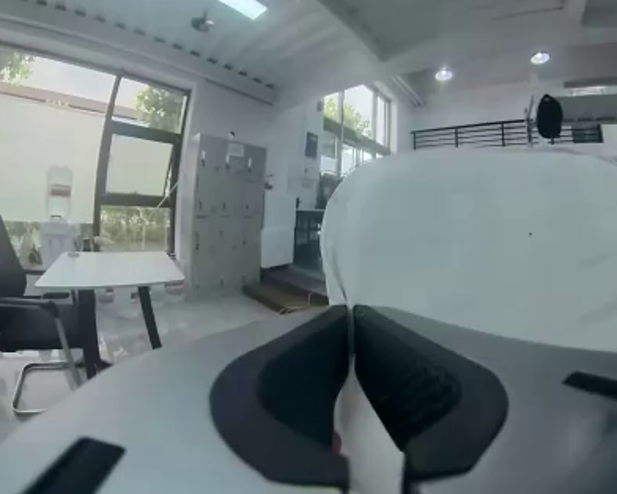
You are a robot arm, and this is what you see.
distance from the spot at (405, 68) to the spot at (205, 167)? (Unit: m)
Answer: The spot at (405, 68) and the spot at (205, 167) sit about 2.6m from each other.
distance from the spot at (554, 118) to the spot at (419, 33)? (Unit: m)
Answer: The spot at (554, 118) and the spot at (419, 33) sit about 1.7m from each other.
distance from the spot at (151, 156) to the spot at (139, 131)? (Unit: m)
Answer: The spot at (151, 156) and the spot at (139, 131) sit about 0.4m from each other.
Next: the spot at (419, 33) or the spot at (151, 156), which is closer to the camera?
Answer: Of the spot at (419, 33) and the spot at (151, 156), nearest the camera position is the spot at (419, 33).
